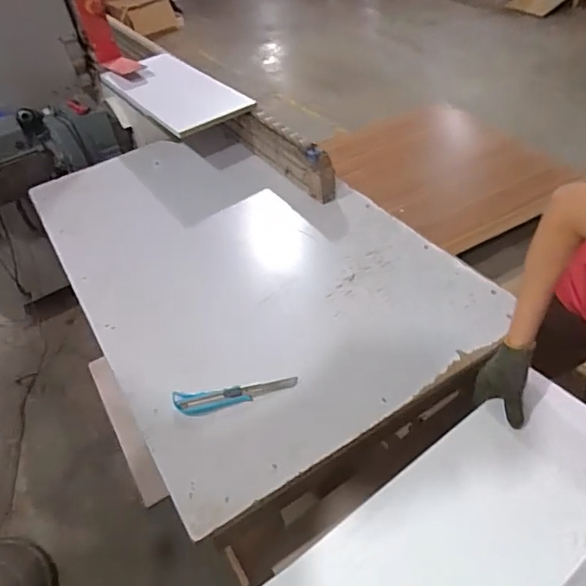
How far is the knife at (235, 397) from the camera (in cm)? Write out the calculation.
Edge pixels: (172, 401), (295, 386)
True size parallel to the image plane ≈ 20.9 cm
Size in the image = √((295 − 172)² + (401 − 386)²) = 124 px
Focal length ≈ 520 px
Distance = focal length × true size / size in the image = 520 × 20.9 / 124 = 87.6 cm
